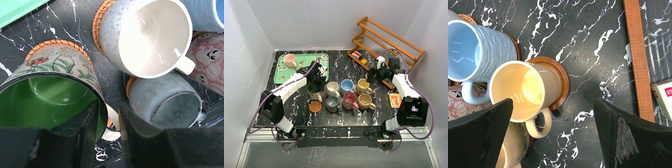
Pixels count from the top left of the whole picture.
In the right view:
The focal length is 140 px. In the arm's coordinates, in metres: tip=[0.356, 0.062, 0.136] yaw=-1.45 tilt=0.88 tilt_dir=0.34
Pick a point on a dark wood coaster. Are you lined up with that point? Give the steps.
Dark wood coaster: at (561, 82)
Spot straight below the gripper: (569, 92)
Gap right in the picture ≈ -0.014 m
Gap up in the picture ≈ 0.019 m
Picture right, in the arm's axes = (cos(yaw), sin(yaw)) = (cos(-1.45), sin(-1.45)) = (0.121, -0.993)
Picture up, in the arm's axes = (-sin(yaw), cos(yaw)) = (0.993, 0.121)
Move = gap right * picture right + gap up * picture up = -0.014 * (0.121, -0.993) + 0.019 * (0.993, 0.121) = (0.017, 0.016) m
New position = tip + move = (0.356, 0.062) + (0.017, 0.016) = (0.373, 0.078) m
Length of the move = sqrt(0.017^2 + 0.016^2) = 0.023 m
Lined up (within 0.02 m)? 0.023 >= 0.02, so no
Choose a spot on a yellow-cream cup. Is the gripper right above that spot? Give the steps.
Yellow-cream cup: at (523, 91)
Spot straight below the gripper: (569, 92)
Gap right in the picture ≈ -0.066 m
Gap up in the picture ≈ 0.004 m
Picture right, in the arm's axes = (cos(yaw), sin(yaw)) = (cos(-1.45), sin(-1.45)) = (0.121, -0.993)
Picture up, in the arm's axes = (-sin(yaw), cos(yaw)) = (0.993, 0.121)
Move = gap right * picture right + gap up * picture up = -0.066 * (0.121, -0.993) + 0.004 * (0.993, 0.121) = (-0.004, 0.066) m
New position = tip + move = (0.356, 0.062) + (-0.004, 0.066) = (0.352, 0.128) m
Length of the move = sqrt((-0.004)^2 + 0.066^2) = 0.066 m
Lined up (within 0.02 m)? 0.066 >= 0.02, so no
